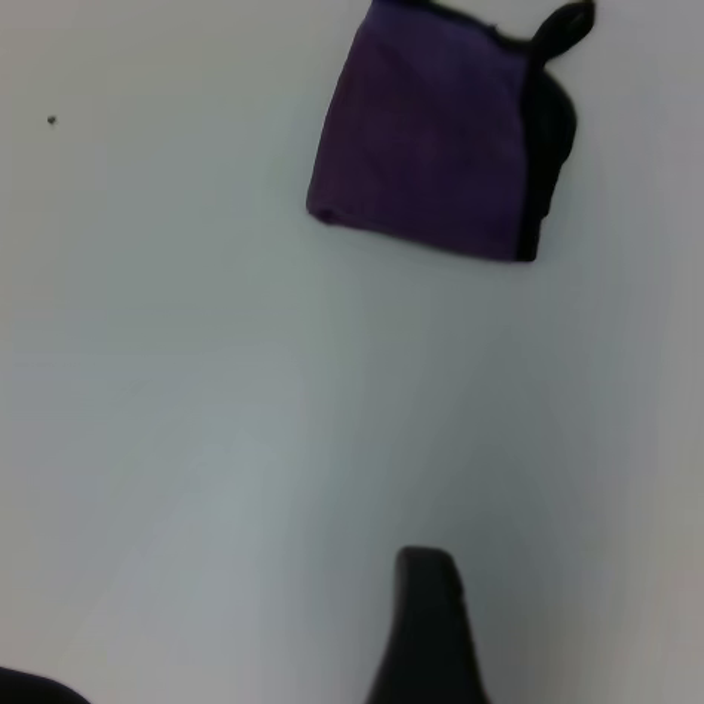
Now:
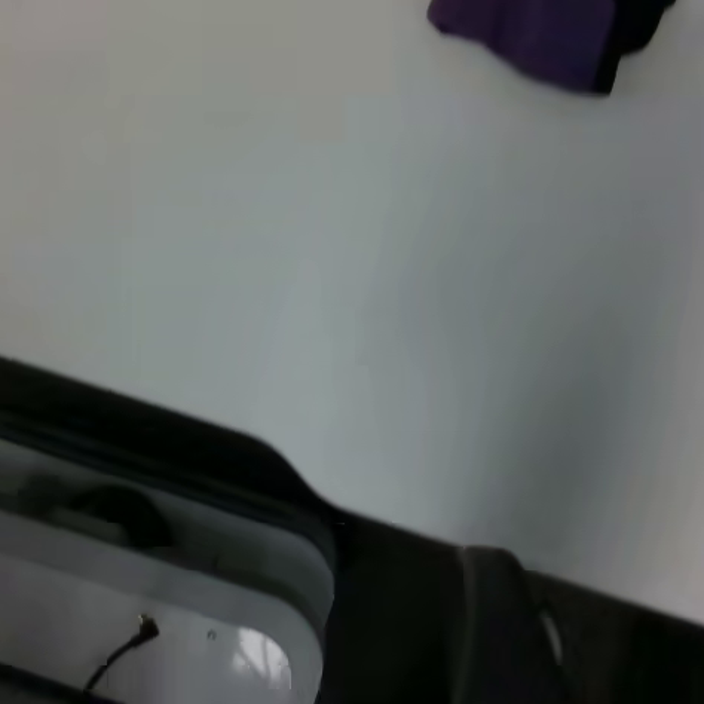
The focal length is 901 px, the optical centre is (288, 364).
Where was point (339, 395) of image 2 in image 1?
[160, 600]
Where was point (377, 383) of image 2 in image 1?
[206, 580]
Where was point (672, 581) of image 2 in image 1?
out of view
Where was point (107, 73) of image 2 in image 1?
out of view
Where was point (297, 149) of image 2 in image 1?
[99, 317]
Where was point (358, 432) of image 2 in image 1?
[187, 646]
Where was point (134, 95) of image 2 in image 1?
out of view
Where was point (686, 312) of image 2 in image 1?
[543, 467]
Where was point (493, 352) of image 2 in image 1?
[339, 530]
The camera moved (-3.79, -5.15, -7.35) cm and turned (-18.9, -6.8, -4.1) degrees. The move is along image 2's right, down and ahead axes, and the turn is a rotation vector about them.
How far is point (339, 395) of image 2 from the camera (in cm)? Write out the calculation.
Match in image 1: (160, 600)
Lens distortion: small
Without the rotation = (160, 600) rotated by (18.9, 6.8, 4.1) degrees = (265, 291)
Disparity in y = 291 - 395 = -104 px
Pixels from centre = 291 - 364 = -73 px
Depth = (focal length · move down - pixels from centre · move ahead) / disparity = (901 · (-5.15) - (-73) · (-7.35)) / (-104) = (-4640.15 - 536.55) / (-104) = -5176.7 / (-104) = 49.8 cm
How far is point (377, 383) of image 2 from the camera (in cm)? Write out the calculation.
Match in image 1: (206, 580)
Lens distortion: small
Without the rotation = (206, 580) rotated by (18.9, 6.8, 4.1) degrees = (310, 276)
Disparity in y = 276 - 383 = -107 px
Pixels from centre = 276 - 364 = -88 px
Depth = (focal length · move down - pixels from centre · move ahead) / disparity = (901 · (-5.15) - (-88) · (-7.35)) / (-107) = (-4640.15 - 646.8) / (-107) = -5286.95 / (-107) = 49.4 cm
